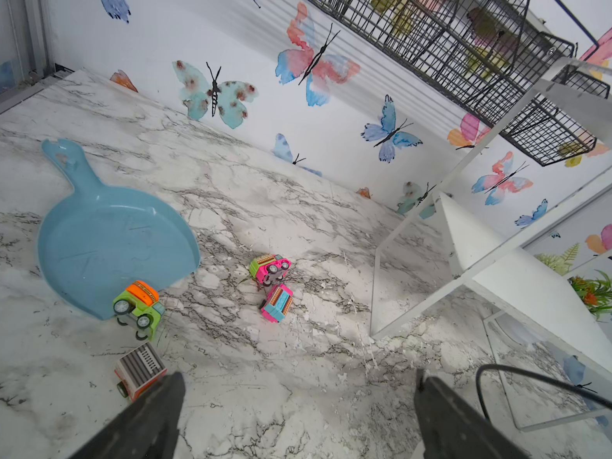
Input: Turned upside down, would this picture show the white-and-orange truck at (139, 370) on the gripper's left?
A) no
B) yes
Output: A)
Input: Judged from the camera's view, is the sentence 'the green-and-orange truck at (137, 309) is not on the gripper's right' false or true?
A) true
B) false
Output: A)
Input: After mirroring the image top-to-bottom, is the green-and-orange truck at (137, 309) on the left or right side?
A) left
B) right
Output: A)
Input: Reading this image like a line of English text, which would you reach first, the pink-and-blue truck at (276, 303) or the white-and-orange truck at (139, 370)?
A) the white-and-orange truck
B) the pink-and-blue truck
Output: A)
